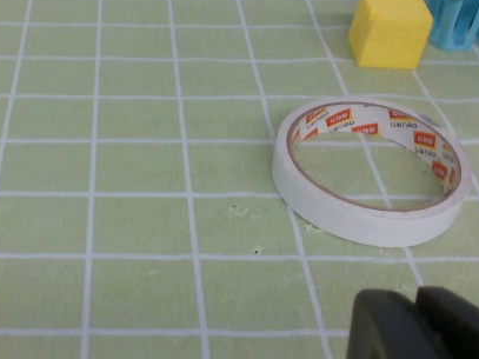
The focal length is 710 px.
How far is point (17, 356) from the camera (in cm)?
28.9
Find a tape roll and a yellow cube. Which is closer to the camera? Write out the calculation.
Tape roll: at (348, 219), depth ≈ 33.7 cm
Yellow cube: at (393, 21), depth ≈ 43.9 cm
Compare the depths: 33.7 < 43.9
Closer to the camera: tape roll
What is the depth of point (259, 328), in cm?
30.2
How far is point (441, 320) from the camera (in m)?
0.101
